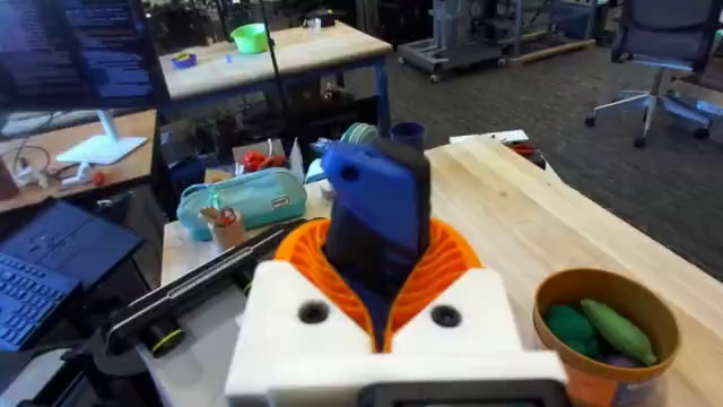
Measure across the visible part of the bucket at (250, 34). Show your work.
Physical size ≈ 18.4 cm
Edges: (235, 41), (265, 36)
Apparent size = √((265 - 235)² + (41 - 36)²) = 30 px
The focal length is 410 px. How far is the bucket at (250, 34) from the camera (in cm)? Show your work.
Depth = focal length × physical size / apparent size = 410 × 18.4 / 30 = 251.5 cm
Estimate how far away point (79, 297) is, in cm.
69.5
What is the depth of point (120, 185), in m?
1.275
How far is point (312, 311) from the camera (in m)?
0.120
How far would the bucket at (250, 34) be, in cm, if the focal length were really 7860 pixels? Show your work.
Depth = focal length × physical size / apparent size = 7860 × 18.4 / 30 = 4820.8 cm
